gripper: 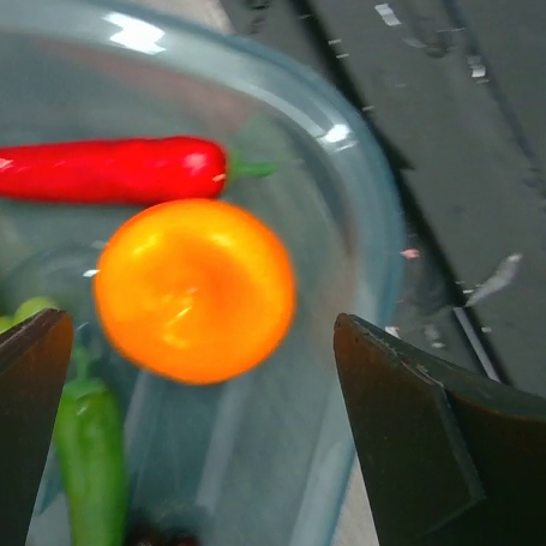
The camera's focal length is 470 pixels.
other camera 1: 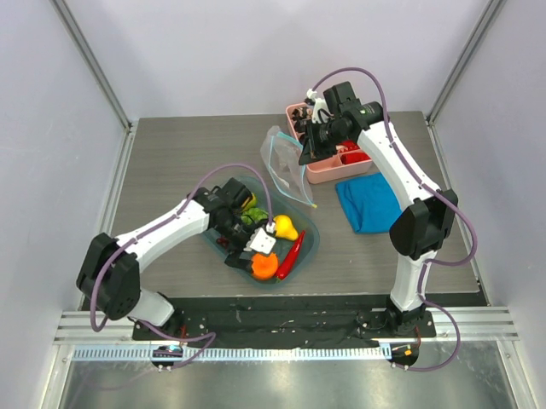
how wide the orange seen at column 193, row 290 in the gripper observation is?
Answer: 8.2 centimeters
